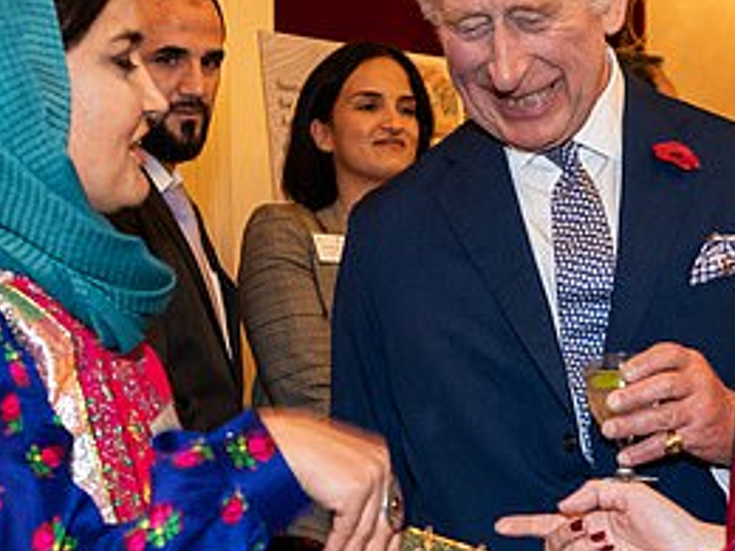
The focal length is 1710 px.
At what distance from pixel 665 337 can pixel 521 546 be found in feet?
1.13

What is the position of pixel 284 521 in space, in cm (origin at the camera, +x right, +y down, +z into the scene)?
(-8, 24, 164)

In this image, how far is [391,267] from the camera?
2446mm

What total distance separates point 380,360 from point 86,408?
794 mm

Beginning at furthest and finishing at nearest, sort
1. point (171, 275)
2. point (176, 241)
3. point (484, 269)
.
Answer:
point (176, 241)
point (484, 269)
point (171, 275)

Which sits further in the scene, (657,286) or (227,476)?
(657,286)

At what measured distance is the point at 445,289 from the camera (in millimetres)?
2379

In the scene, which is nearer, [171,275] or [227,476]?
[227,476]

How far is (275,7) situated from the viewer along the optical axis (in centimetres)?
615

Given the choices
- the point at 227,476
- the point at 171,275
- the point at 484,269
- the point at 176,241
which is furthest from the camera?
the point at 176,241

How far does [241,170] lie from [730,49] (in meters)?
3.34

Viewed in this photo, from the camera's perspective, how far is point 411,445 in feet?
7.77

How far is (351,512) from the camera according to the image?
5.55ft

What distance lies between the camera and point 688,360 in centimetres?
205

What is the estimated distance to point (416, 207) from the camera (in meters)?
2.49

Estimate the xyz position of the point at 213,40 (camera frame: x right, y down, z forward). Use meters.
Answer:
(-0.36, -0.55, 4.11)

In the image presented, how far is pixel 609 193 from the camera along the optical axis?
244 centimetres

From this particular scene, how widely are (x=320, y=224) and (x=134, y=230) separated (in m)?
0.98

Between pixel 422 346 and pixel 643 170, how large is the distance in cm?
40

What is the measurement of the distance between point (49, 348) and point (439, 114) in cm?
467

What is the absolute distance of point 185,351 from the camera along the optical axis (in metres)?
3.36

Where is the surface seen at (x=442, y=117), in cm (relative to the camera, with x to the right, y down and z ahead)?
(28, -58, 629)

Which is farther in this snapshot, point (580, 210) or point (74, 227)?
point (580, 210)
